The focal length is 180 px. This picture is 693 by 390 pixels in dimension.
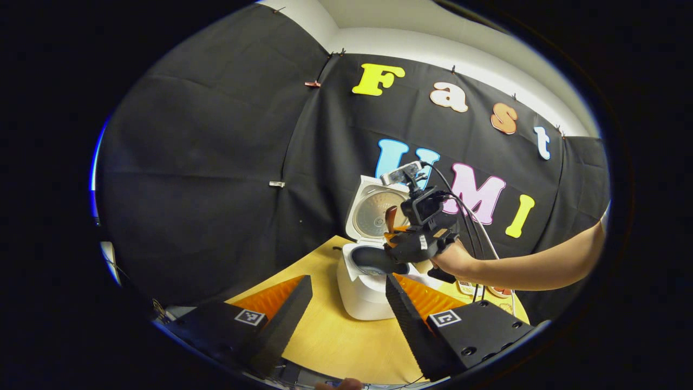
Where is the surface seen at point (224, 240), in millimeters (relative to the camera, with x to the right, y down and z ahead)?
(-602, 234, 675)

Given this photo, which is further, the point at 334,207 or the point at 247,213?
the point at 334,207

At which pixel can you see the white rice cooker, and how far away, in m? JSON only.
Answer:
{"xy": [357, 294], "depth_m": 0.344}

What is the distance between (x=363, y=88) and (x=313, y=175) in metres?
0.68

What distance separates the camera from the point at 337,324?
34.1 cm

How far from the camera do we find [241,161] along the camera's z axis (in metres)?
0.67

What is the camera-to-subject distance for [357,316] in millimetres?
359

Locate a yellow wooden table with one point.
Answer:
(335, 336)

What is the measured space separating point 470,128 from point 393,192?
691 millimetres

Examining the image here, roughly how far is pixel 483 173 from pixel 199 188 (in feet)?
4.43

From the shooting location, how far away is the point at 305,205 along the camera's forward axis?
1.00 meters

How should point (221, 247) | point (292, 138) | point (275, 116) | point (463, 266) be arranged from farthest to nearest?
point (292, 138)
point (275, 116)
point (221, 247)
point (463, 266)

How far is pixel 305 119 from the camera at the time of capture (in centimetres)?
92.5

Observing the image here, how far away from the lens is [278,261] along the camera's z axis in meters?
1.09

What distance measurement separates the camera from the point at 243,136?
63.5 centimetres

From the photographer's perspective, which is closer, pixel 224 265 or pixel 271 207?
pixel 224 265

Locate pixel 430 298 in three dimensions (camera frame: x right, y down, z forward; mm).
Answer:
(58, 79, 92)

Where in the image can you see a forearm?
[542, 265]

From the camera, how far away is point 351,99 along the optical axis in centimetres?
87.4

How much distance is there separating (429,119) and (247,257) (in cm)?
134.8
